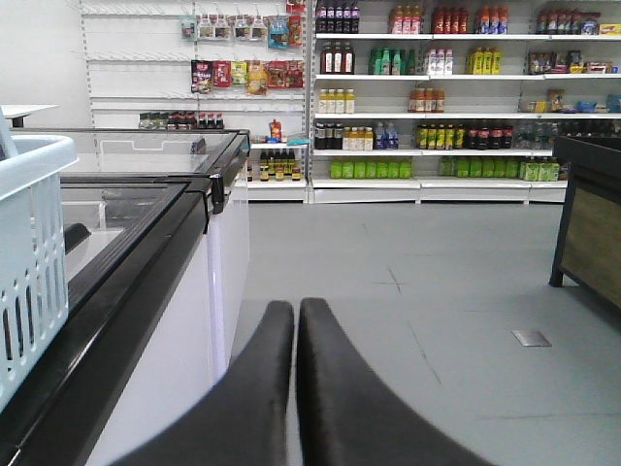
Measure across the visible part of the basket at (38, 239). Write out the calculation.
Actual size ≈ 16.5 cm
Endpoints: (38, 136), (38, 357)
Apparent size = 357 - 136 = 221 px
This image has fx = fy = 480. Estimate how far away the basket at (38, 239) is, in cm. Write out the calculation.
Distance = focal length × actual size / apparent size = 480 × 16.5 / 221 = 35.8 cm
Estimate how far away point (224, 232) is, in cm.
109.6
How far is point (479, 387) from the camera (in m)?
1.70
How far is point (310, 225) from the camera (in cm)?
345.1
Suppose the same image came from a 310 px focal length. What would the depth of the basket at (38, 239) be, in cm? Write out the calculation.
Distance = focal length × actual size / apparent size = 310 × 16.5 / 221 = 23.1 cm
